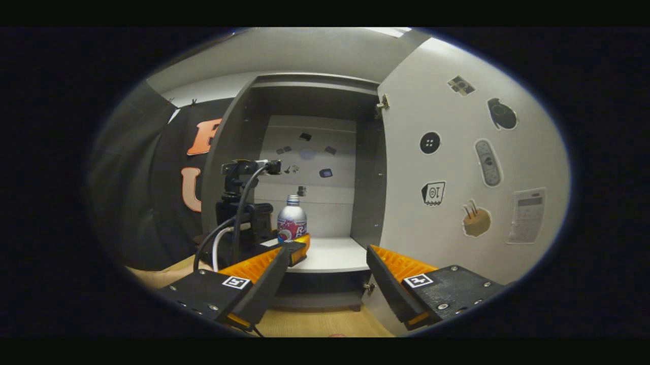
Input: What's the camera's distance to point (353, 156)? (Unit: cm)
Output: Approximately 64.2 centimetres
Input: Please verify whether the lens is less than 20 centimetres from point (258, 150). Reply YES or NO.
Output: NO
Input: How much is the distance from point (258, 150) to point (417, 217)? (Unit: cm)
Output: Approximately 56.9 centimetres
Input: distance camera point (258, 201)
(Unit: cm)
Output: Approximately 57.9 centimetres
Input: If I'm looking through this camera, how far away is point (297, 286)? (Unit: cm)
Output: Approximately 46.4 centimetres
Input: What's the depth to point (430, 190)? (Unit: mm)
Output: Approximately 203 millimetres
